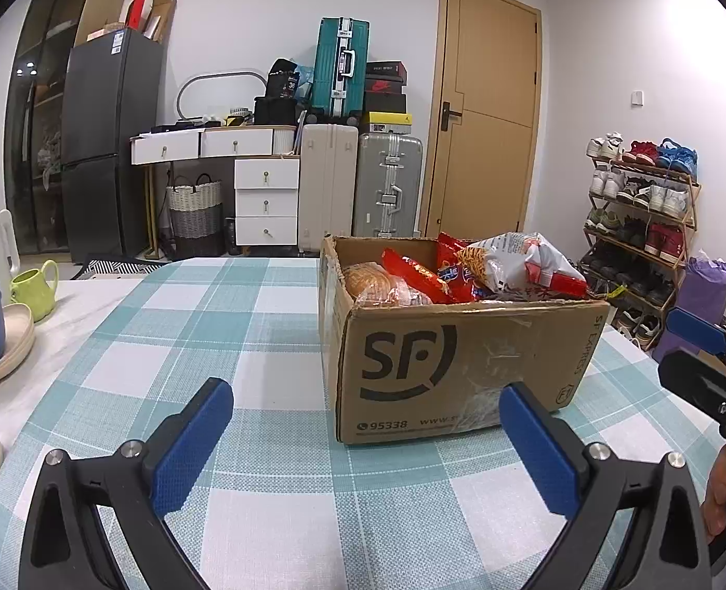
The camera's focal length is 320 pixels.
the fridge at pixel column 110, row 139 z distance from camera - 1.59 m
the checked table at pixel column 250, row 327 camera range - 0.40 m
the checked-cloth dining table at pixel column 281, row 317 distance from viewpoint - 0.43 m
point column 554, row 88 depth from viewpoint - 2.48 m
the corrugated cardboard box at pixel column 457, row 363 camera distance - 0.20 m
